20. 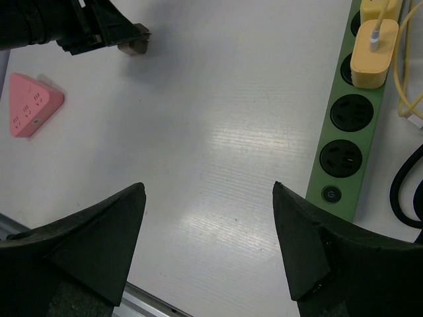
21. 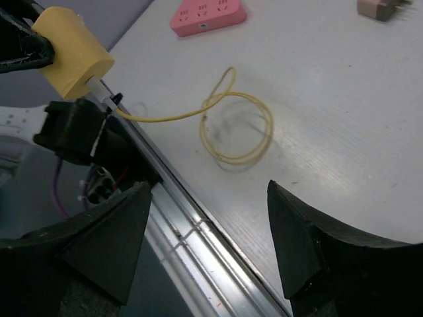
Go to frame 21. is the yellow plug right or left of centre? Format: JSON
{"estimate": "left"}

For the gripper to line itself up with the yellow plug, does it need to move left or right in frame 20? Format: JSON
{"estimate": "right"}

